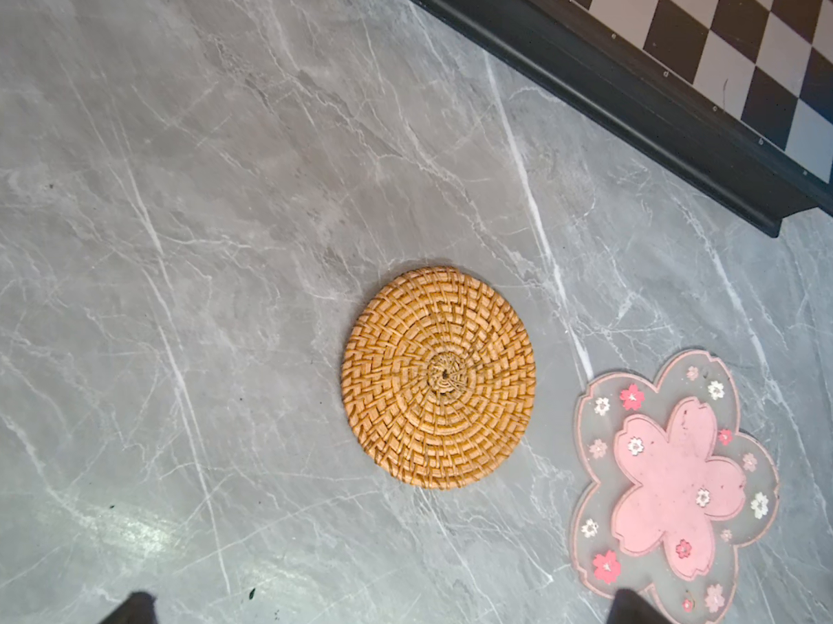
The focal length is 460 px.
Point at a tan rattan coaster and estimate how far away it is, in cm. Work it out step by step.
Location: (439, 378)
Edge pixels: (366, 307), (510, 451)
Size in the image = sqrt((510 - 366)^2 + (451 - 307)^2) = 204 px
Real size: about 10.6 cm
Depth = focal length * real size / size in the image = 460 * 10.6 / 204 = 23.9 cm
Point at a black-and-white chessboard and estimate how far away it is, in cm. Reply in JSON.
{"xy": [751, 20], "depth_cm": 26.9}
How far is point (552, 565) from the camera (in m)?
0.257
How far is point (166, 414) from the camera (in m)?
0.212
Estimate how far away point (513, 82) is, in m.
0.269
